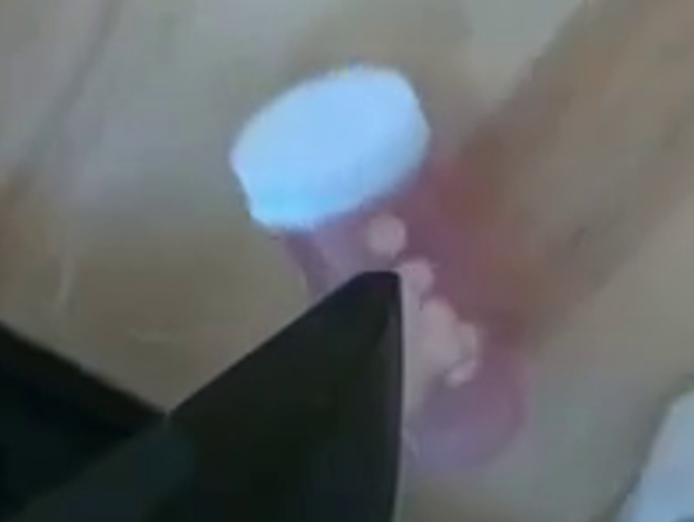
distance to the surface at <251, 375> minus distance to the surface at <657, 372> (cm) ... -12.2
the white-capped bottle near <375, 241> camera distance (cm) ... 19.5
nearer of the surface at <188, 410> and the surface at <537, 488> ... surface at <188, 410>
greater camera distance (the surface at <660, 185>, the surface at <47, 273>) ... surface at <47, 273>
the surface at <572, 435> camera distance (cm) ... 22.2
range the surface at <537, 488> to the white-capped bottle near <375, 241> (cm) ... 7.2
